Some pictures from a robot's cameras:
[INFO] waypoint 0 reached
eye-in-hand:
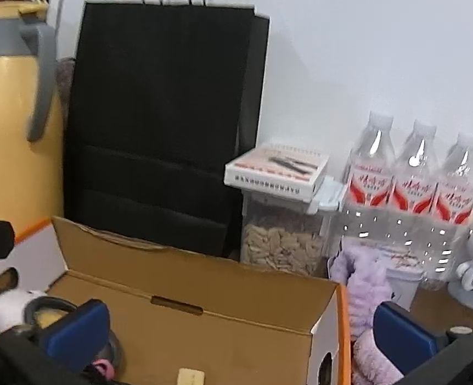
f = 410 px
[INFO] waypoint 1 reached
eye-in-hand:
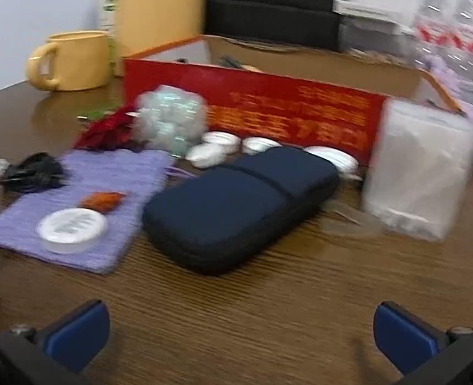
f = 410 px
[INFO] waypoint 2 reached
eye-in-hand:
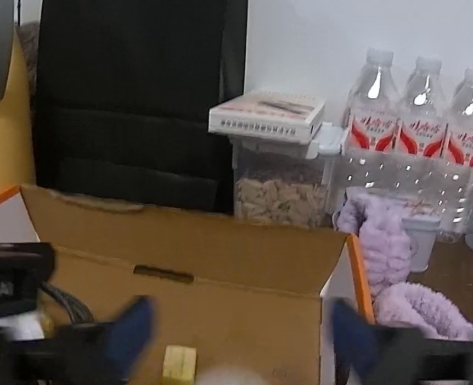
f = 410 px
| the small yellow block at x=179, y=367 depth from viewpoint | 0.252 meters. |
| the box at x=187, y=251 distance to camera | 0.360 meters. |
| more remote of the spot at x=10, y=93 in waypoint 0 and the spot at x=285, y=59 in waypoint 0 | The spot at x=285, y=59 in waypoint 0. |
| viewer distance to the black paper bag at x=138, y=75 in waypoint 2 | 0.436 meters. |
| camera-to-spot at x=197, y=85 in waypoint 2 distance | 0.416 meters. |
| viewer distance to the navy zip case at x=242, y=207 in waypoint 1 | 0.227 meters. |
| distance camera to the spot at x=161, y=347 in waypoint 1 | 0.169 meters. |
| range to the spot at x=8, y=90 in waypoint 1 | 0.548 meters. |
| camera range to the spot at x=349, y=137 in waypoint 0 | 0.551 meters. |
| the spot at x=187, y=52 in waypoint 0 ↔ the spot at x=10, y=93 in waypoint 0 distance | 0.211 meters. |
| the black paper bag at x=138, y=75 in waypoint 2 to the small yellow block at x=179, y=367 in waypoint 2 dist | 0.316 meters. |
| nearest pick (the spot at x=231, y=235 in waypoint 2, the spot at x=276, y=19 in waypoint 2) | The spot at x=231, y=235 in waypoint 2. |
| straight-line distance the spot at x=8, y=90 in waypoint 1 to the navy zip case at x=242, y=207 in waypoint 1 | 0.508 meters. |
